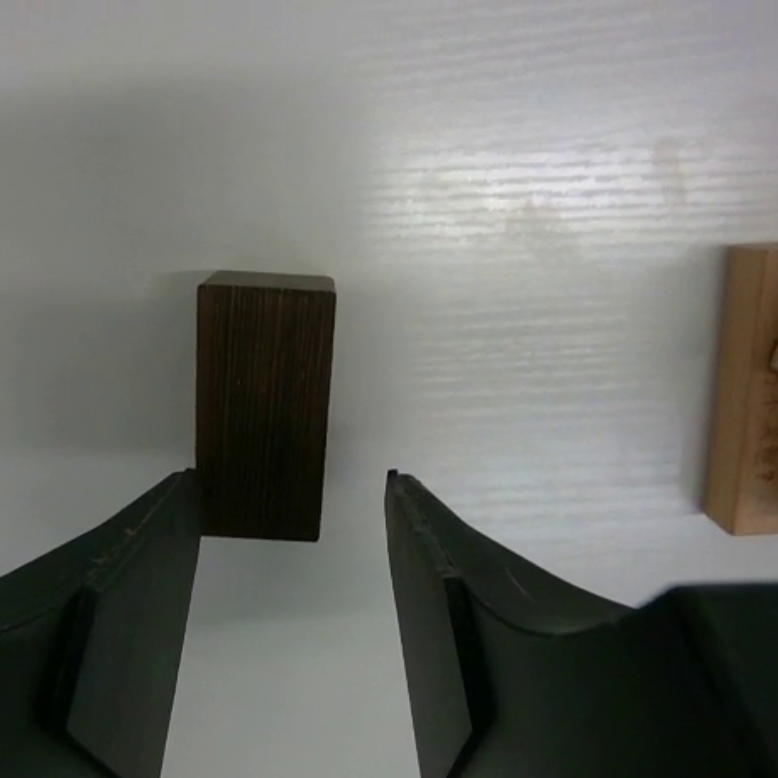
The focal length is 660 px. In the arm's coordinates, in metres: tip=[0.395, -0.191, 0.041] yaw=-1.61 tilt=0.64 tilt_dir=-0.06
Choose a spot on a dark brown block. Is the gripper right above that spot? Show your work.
Dark brown block: at (262, 383)
Where the gripper would land: (289, 489)
Error right in the picture ≈ -0.004 m
Error up in the picture ≈ 0.025 m
Picture right, in the arm's axes = (cos(yaw), sin(yaw)) = (cos(-1.61), sin(-1.61)) = (-0.039, -0.999)
Picture up, in the arm's axes = (-sin(yaw), cos(yaw)) = (0.999, -0.039)
Move = error right * picture right + error up * picture up = -0.004 * (-0.039, -0.999) + 0.025 * (0.999, -0.039) = (0.025, 0.003) m
Goal = tip + move = (0.395, -0.191) + (0.025, 0.003) = (0.420, -0.188) m
Distance to move = sqrt(0.025^2 + 0.003^2) = 0.025 m
Lined up (within 0.02 m)? 0.025 >= 0.02, so no
